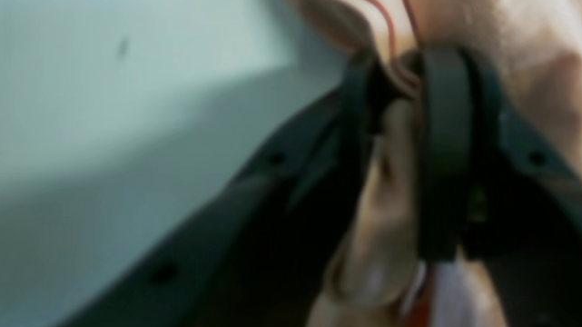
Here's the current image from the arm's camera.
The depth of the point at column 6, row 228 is 14.0 centimeters.
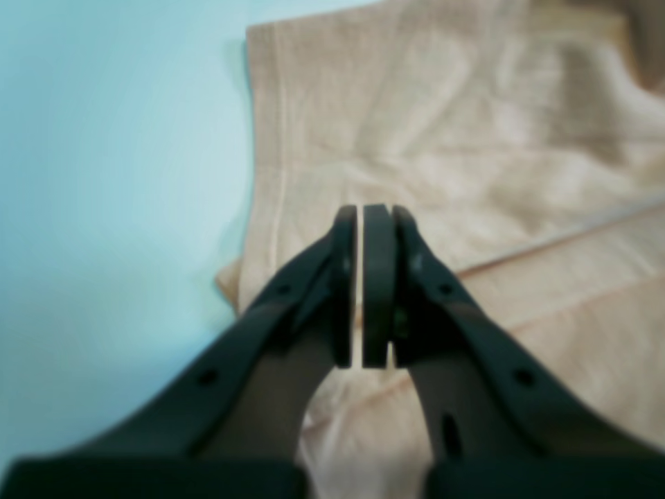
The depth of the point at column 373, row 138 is 18.8 centimeters.
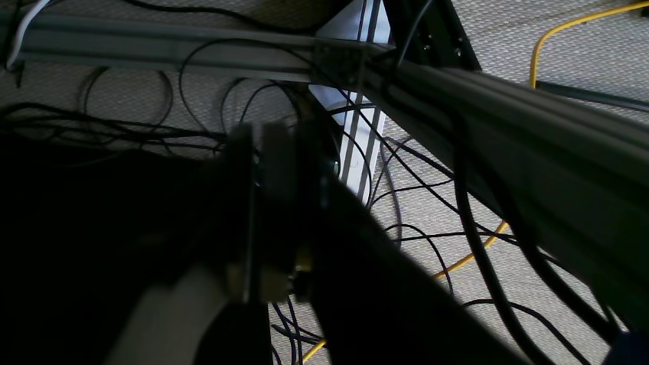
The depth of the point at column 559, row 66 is 76.4 centimeters.
